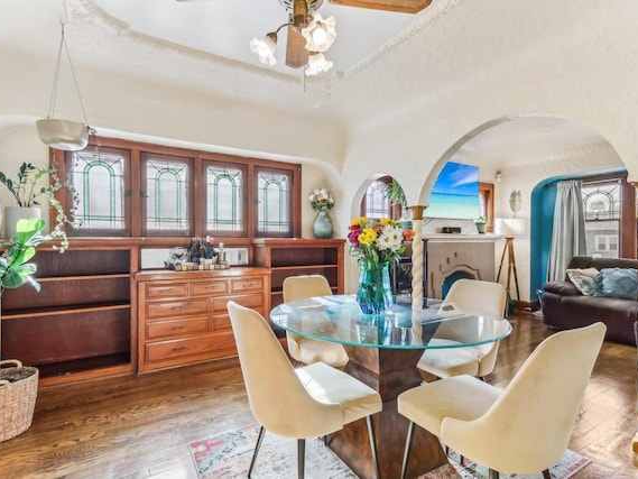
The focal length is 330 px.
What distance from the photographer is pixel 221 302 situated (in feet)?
11.5

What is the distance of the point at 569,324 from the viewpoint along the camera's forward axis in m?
4.50

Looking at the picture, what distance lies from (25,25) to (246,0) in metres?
1.61

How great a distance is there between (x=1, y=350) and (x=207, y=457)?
2404mm

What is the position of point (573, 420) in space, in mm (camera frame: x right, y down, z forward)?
(976, 693, 1292)

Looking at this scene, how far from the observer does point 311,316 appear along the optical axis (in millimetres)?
2136

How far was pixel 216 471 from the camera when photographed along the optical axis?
179 cm

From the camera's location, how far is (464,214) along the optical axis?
5474 mm

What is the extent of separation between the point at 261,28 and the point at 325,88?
45.2 inches

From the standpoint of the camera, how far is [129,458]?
1900mm

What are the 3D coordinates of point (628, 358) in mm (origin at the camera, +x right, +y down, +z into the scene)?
(3284, 1263, 3588)

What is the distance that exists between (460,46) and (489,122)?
0.63 m

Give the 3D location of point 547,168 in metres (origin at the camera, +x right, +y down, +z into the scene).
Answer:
(3.70, -1.15, 5.44)

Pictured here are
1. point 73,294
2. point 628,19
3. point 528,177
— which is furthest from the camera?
point 528,177

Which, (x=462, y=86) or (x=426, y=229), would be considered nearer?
(x=462, y=86)

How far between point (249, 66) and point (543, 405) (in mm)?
3121

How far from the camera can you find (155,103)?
3.21 metres

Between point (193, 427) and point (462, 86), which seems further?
point (462, 86)

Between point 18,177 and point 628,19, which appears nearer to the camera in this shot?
point 628,19

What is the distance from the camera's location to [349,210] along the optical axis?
437cm

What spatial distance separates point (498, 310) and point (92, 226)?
3.74m

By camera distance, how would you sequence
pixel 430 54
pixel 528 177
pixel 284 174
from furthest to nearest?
pixel 528 177 > pixel 284 174 > pixel 430 54

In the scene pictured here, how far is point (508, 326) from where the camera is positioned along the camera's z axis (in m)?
1.85
